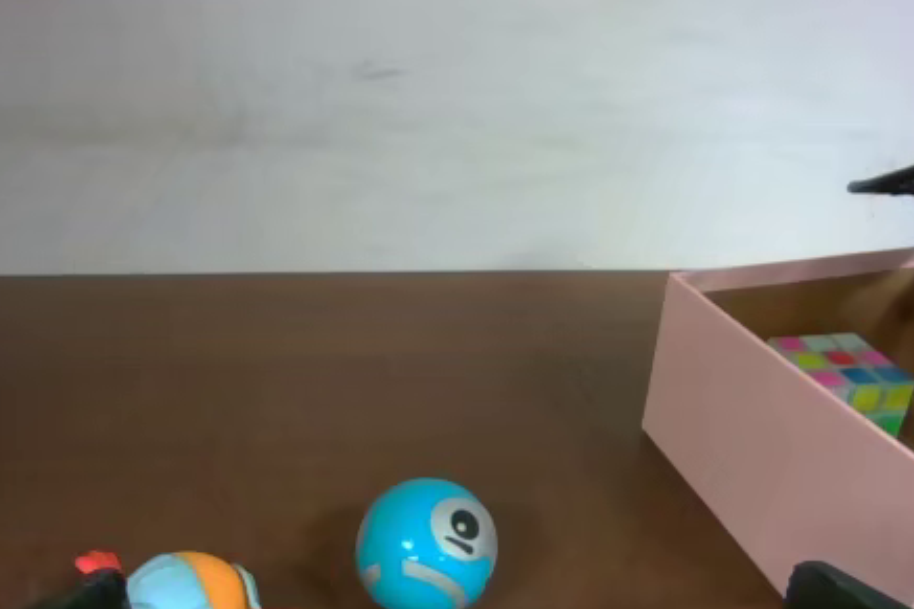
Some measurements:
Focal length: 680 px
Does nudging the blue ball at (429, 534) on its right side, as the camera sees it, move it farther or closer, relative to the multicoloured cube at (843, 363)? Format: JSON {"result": "farther"}
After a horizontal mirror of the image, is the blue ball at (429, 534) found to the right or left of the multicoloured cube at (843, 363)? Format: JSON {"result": "right"}
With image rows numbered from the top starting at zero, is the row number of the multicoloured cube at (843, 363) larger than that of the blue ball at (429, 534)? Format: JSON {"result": "no"}
